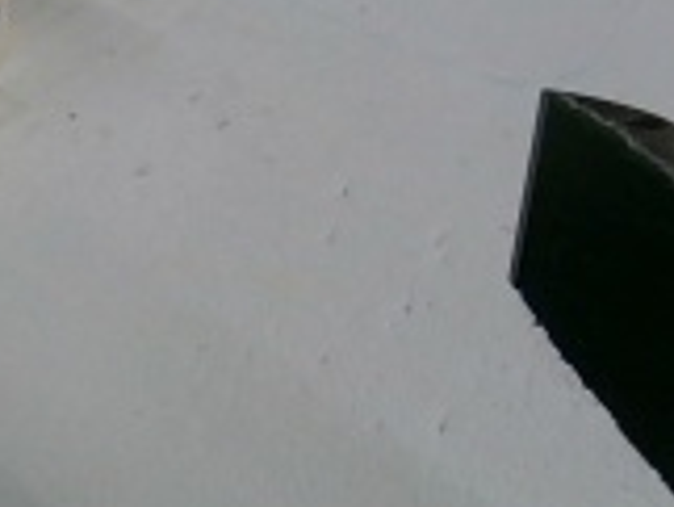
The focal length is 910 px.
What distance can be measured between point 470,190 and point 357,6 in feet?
0.321

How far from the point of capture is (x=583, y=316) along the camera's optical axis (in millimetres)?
108

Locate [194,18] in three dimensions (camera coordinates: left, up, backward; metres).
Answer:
(0.048, 0.080, -0.305)

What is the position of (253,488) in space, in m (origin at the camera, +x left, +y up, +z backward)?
(0.017, -0.047, -0.187)

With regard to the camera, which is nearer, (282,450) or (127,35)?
(282,450)

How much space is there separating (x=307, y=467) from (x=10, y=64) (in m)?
0.160

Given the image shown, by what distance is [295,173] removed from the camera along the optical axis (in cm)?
25.8

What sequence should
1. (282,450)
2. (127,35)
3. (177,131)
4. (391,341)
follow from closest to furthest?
(282,450) < (391,341) < (177,131) < (127,35)

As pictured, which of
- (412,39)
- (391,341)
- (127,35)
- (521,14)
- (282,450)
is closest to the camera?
(282,450)

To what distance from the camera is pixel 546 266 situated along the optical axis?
116 millimetres

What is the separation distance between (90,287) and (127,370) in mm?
26

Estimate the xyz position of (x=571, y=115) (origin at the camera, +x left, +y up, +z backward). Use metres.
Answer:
(-0.025, 0.015, -0.108)

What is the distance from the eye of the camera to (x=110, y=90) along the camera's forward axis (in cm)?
27.0

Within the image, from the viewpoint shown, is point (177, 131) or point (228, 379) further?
point (177, 131)

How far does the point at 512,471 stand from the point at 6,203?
13.6 cm

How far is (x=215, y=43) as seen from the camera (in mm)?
296

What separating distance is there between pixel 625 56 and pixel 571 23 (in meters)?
0.023

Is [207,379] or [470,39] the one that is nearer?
[207,379]

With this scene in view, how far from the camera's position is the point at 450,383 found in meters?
0.216

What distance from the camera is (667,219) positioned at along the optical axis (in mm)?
94

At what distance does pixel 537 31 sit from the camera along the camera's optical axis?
334 mm

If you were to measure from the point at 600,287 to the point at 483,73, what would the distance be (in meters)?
0.214

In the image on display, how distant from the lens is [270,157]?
26.1 cm
